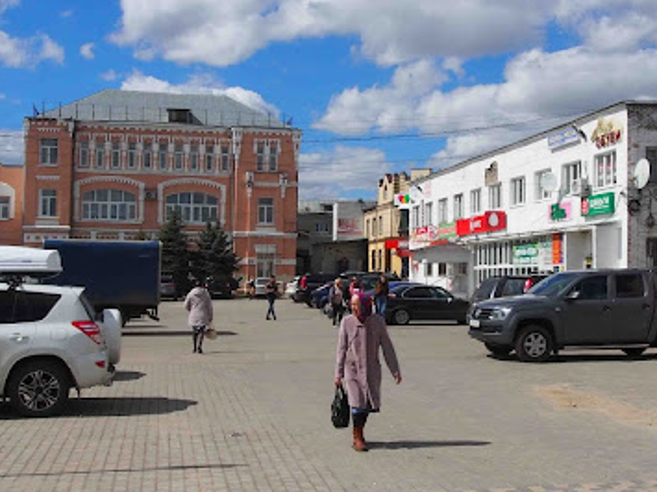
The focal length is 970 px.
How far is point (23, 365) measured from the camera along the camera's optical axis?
40.4ft

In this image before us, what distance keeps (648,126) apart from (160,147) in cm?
4883

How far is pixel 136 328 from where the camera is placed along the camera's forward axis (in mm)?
33725

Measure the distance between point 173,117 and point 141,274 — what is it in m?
48.8

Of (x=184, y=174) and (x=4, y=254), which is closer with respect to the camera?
(x=4, y=254)

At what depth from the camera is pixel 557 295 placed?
65.5 ft

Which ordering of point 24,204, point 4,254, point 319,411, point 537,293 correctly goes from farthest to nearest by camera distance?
1. point 24,204
2. point 537,293
3. point 4,254
4. point 319,411

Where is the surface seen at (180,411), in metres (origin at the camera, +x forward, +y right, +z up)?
(12.98, -1.94, -2.18)

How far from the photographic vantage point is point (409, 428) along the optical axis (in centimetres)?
1135

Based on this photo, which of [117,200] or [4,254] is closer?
[4,254]

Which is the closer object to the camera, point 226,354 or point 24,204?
point 226,354

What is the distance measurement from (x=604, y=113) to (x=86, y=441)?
93.4 feet

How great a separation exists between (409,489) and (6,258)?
35.7 feet

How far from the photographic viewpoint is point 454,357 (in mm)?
21203

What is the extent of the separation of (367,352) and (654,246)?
2637cm

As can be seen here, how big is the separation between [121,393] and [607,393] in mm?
7437

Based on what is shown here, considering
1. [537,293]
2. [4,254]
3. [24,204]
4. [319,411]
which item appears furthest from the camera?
[24,204]

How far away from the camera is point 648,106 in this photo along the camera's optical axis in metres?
33.5

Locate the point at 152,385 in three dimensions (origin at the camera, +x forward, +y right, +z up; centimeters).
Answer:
(1610, -286, -228)

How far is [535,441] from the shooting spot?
10.4m

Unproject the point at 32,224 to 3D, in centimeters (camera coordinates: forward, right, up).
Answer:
(7399, -2205, 160)

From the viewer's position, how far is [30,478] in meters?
8.68

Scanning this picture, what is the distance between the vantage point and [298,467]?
9.05m
